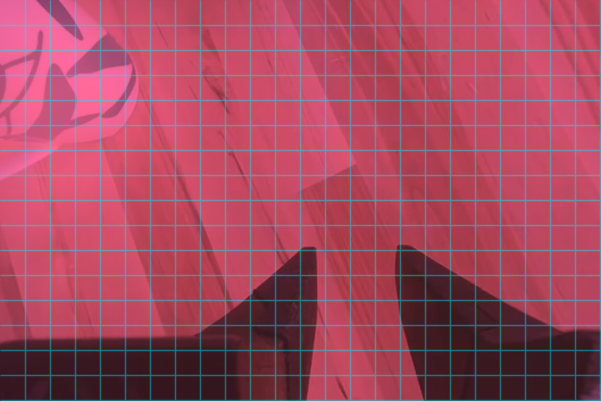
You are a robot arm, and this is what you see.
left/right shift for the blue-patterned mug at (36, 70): Left by 5.0 inches
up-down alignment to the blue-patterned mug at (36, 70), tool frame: Up by 2.1 inches
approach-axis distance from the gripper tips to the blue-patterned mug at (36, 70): 2.3 inches
